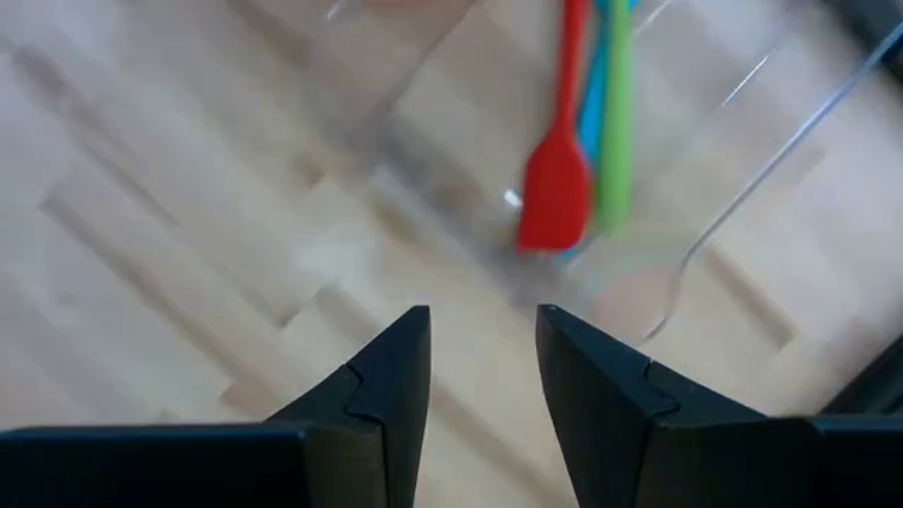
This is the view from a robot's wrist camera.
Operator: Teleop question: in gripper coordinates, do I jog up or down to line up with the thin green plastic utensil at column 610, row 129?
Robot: Move up.
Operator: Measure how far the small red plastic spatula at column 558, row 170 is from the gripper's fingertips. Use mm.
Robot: Estimated at 175 mm.
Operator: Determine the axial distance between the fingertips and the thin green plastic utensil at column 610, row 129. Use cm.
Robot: 17.2 cm in the pointing direction.
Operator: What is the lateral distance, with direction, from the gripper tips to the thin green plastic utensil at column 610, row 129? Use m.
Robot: Should be 0.080 m to the right.
